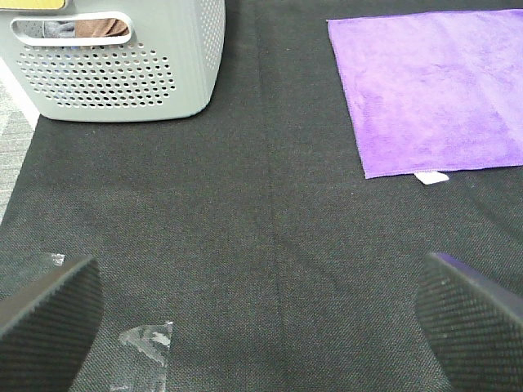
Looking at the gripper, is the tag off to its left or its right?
right

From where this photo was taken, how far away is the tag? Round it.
roughly 14 inches

